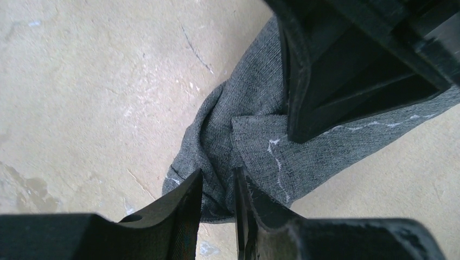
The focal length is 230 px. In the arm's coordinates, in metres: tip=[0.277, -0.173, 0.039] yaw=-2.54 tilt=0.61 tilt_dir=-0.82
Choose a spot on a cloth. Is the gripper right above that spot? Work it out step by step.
Cloth: pixel (235, 136)
Going straight down, the gripper lands at: (222, 167)
Gap right in the image ≈ 0.008 m
Gap up in the image ≈ 0.021 m
Image right, in the arm's axes = (cos(yaw), sin(yaw)) = (cos(-2.54), sin(-2.54)) = (-0.824, -0.566)
Image up, in the arm's axes = (-sin(yaw), cos(yaw)) = (0.566, -0.824)
Move = gap right × image right + gap up × image up = 0.008 × (-0.824, -0.566) + 0.021 × (0.566, -0.824) = (0.005, -0.022) m
New position = tip + move = (0.277, -0.173) + (0.005, -0.022) = (0.282, -0.195) m
Length of the move = √(0.005² + (-0.022)²) = 0.023 m
Lined up (within 0.02 m)? 0.023 ≥ 0.02, so no
